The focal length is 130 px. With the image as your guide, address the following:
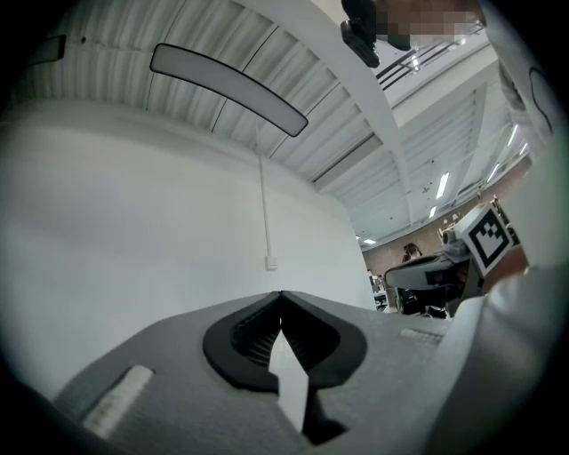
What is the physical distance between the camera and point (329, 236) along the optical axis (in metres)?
1.640

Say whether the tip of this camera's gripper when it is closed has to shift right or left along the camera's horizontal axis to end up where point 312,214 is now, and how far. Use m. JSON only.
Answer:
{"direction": "right", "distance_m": 0.342}

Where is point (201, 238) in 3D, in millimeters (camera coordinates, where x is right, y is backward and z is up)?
(-457, -680, -68)

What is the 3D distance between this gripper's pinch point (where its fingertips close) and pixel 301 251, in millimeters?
1089

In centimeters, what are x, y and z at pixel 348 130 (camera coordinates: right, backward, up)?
(77.4, -129.0, 114.1)

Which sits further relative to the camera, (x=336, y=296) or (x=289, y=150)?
(x=289, y=150)

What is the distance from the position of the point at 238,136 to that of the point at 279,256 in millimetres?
1281

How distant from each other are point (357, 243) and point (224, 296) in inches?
94.12

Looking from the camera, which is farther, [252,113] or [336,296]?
[336,296]

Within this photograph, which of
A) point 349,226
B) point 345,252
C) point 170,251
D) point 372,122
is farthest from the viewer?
point 349,226

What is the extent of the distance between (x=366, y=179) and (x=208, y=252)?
8.572 feet

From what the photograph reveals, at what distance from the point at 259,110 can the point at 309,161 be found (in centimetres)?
105.7

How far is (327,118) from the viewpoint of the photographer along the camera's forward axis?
3.808 feet

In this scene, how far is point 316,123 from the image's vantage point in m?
1.201

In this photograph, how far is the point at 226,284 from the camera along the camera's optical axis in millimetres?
665

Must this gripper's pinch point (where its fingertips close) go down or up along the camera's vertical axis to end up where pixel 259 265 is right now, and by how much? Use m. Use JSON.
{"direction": "down", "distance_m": 0.201}

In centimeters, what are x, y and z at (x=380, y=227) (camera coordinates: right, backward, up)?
(373.6, -453.5, -5.5)

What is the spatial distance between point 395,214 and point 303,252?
4.371 m

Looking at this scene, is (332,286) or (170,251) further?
(332,286)

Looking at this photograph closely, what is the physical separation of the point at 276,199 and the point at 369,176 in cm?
188.6

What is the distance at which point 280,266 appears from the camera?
0.956 m

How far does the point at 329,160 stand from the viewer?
1689 mm

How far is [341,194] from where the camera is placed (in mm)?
2442

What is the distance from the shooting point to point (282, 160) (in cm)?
160.5

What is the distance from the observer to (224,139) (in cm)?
114.9

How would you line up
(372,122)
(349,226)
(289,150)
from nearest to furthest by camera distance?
1. (372,122)
2. (289,150)
3. (349,226)

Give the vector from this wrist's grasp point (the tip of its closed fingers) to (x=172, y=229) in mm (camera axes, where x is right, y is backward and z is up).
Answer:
(-595, -479, 37)
